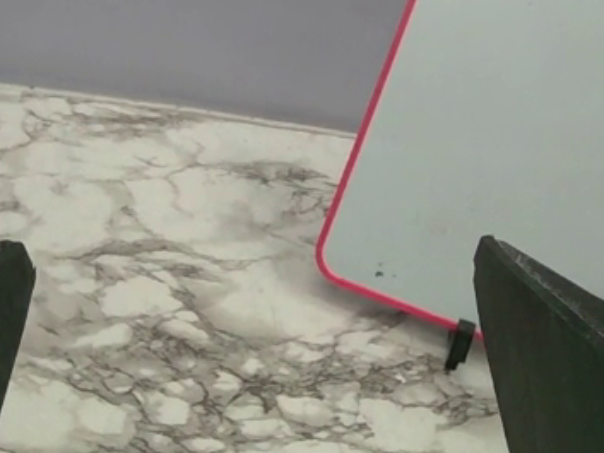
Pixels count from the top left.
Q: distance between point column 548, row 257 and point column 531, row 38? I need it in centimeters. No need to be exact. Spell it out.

seventeen centimetres

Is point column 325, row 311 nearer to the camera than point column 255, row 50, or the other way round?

point column 325, row 311

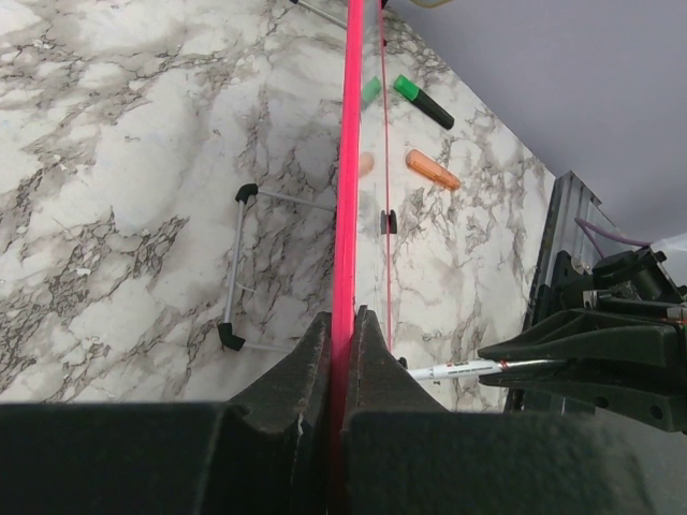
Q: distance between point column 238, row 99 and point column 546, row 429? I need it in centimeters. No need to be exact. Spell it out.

fifty centimetres

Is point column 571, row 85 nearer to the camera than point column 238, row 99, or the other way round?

point column 238, row 99

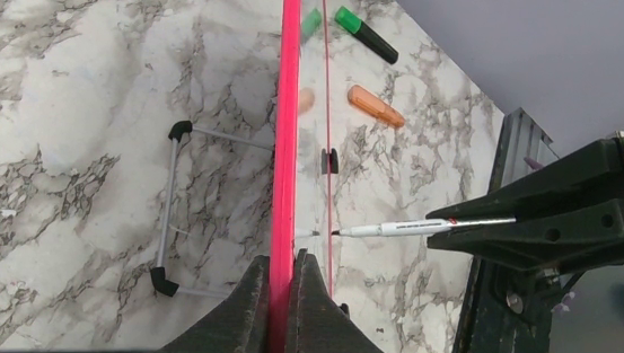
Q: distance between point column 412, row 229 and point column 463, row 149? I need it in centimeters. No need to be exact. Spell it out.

forty-one centimetres

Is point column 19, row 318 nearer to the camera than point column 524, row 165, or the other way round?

point column 19, row 318

